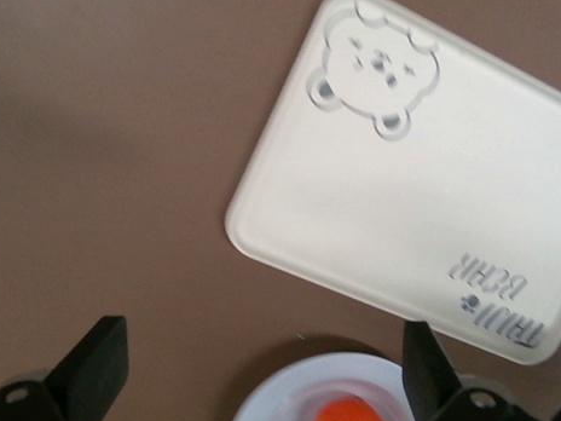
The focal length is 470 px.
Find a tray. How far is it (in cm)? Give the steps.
Pixel: (437, 189)
Opposite edges: (384, 309), (500, 61)
Size in pixels = sqrt((500 - 384)^2 + (309 - 61)^2) = 274 px
True size: about 27.0 cm
Depth = focal length * true size / size in pixels = 470 * 27.0 / 274 = 46.3 cm
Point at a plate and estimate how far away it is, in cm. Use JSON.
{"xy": [266, 419], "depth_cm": 46.0}
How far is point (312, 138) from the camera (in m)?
0.440
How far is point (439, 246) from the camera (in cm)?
47.0
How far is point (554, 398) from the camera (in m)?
0.518
